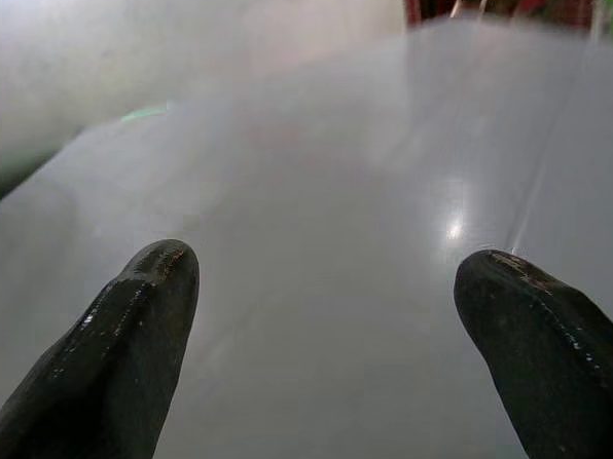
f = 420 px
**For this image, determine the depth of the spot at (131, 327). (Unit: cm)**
6.5cm from the camera.

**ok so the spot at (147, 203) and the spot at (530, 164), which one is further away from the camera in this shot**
The more distant is the spot at (147, 203).

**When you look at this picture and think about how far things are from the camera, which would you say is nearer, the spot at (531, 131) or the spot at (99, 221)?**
The spot at (531, 131), I think.

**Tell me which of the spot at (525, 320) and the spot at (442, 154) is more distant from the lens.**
The spot at (442, 154) lies farther out.

